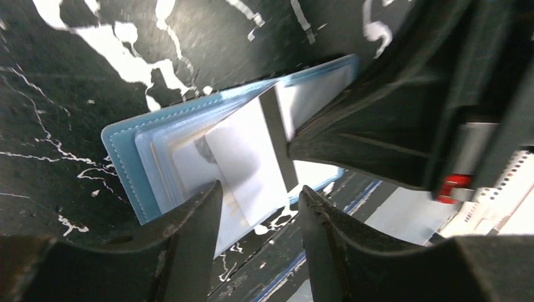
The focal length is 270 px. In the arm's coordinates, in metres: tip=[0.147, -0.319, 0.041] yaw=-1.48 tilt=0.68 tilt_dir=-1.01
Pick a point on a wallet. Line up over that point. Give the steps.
Wallet: pixel (214, 138)
Where the gripper would land: (236, 166)
Gap right in the picture ≈ -0.011 m
Gap up in the picture ≈ 0.022 m
Picture right, in the arm's axes = (cos(yaw), sin(yaw)) = (cos(-1.48), sin(-1.48)) = (0.091, -0.996)
Picture up, in the arm's axes = (-sin(yaw), cos(yaw)) = (0.996, 0.091)
Move = gap right × picture right + gap up × picture up = -0.011 × (0.091, -0.996) + 0.022 × (0.996, 0.091) = (0.021, 0.013) m
Target = tip + move = (0.147, -0.319) + (0.021, 0.013) = (0.168, -0.306) m
Length of the move = √(0.021² + 0.013²) = 0.025 m
Lined up before moving (within 0.02 m)? 0.025 ≥ 0.02, so no
